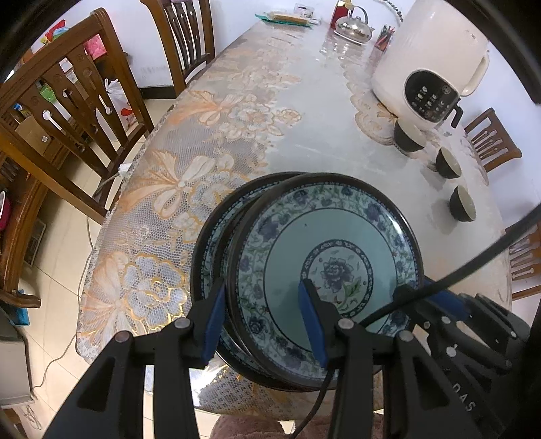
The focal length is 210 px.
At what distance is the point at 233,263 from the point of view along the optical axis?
0.382ft

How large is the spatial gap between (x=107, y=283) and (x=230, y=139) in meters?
0.19

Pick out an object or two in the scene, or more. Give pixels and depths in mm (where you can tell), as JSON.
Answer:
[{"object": "steel kettle", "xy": [353, 25]}, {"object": "lace-covered table", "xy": [304, 134]}, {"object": "large white kitchen appliance", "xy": [429, 64]}, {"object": "blue-and-white floral plate", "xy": [324, 243], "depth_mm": 136}]

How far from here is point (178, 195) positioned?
0.17 m

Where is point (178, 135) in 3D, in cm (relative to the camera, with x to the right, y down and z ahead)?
(-9.3, -10.7, 20.1)

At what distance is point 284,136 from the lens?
21.6 cm

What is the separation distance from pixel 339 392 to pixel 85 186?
1392 millimetres

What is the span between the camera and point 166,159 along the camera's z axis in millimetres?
188

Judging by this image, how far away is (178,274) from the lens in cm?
15.1

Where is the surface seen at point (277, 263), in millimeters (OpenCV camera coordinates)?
(10, 21, 128)

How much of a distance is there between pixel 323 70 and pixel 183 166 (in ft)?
1.14

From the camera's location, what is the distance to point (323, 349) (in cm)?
6.5

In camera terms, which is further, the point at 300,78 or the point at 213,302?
the point at 300,78

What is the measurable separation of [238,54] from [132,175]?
325 millimetres

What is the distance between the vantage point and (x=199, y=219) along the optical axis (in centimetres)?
16.9

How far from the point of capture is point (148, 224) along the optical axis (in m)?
0.16

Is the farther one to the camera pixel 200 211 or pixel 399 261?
pixel 200 211

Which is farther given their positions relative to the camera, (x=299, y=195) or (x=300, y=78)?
(x=300, y=78)
